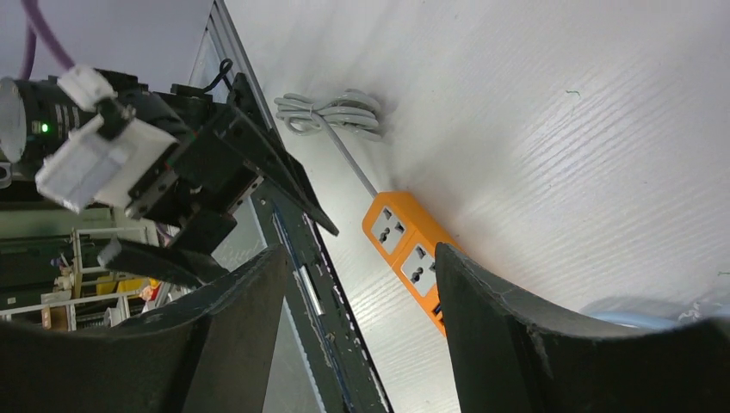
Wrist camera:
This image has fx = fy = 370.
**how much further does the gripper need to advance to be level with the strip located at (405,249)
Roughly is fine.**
9 centimeters

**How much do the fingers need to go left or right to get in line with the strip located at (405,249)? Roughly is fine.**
4 centimeters right

